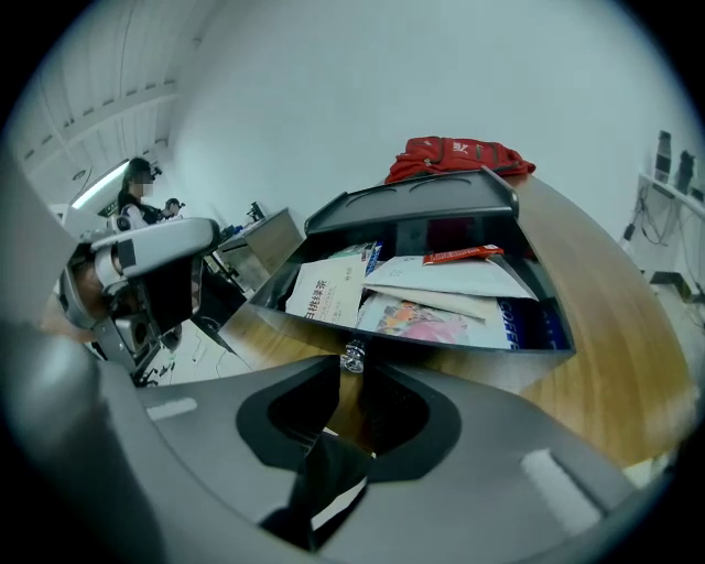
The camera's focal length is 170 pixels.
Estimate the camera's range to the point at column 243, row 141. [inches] 38.6
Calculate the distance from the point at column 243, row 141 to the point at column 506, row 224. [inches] 68.0
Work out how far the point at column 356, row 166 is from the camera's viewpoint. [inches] 33.7
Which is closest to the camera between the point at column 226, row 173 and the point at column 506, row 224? point at column 506, row 224
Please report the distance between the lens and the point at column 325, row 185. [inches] 40.3
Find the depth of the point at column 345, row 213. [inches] 8.8
